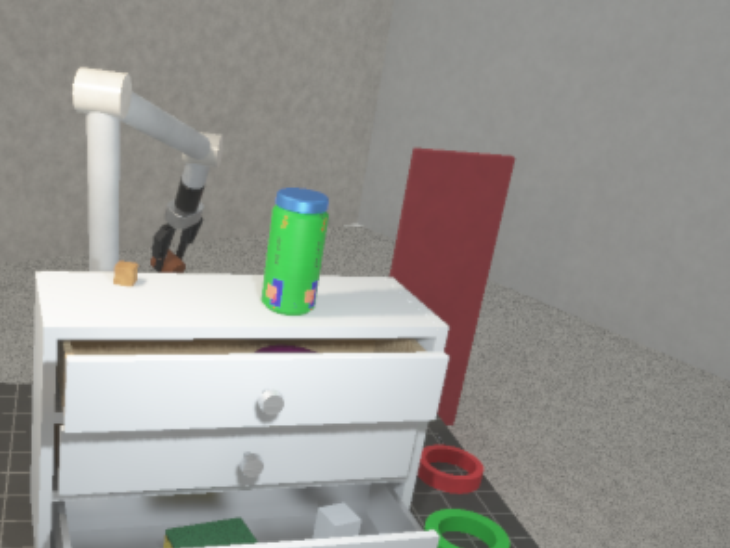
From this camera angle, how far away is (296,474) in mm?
1045

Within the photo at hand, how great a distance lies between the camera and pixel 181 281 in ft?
3.495

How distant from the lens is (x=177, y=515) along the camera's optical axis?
1.083 meters

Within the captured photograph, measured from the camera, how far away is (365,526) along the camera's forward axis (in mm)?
1160

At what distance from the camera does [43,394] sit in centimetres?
90.1

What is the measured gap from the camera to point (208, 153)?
1.467m

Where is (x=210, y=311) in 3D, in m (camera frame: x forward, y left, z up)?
(0.991, 0.174, -0.041)

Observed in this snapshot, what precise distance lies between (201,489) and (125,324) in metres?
0.231

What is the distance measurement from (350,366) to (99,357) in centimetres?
27.3

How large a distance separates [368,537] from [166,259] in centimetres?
81.9

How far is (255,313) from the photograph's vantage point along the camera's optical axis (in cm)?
100.8

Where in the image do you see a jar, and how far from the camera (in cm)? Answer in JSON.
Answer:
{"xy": [294, 251], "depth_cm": 98.5}

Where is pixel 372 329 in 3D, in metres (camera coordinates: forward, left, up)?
(1.027, -0.007, -0.064)

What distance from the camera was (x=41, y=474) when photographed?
932 millimetres
